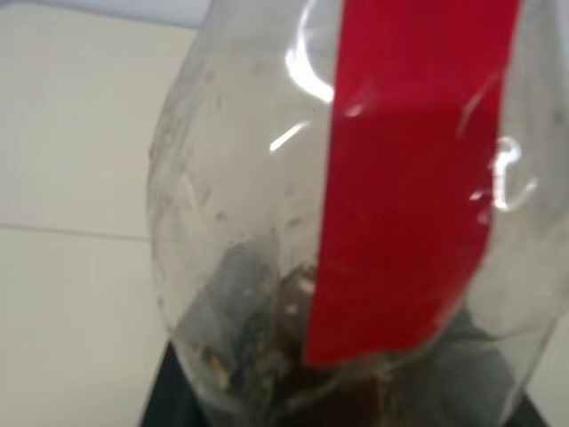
| pixel (319, 400) camera distance | 5.8 cm |
